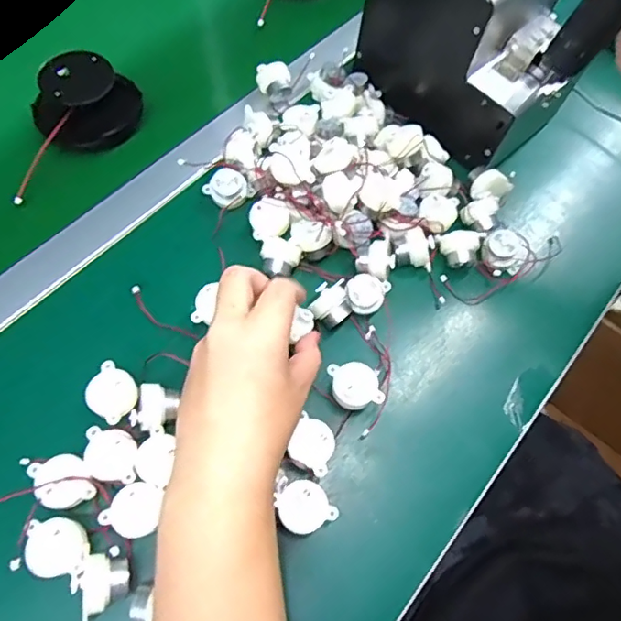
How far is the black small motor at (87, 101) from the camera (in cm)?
46.7
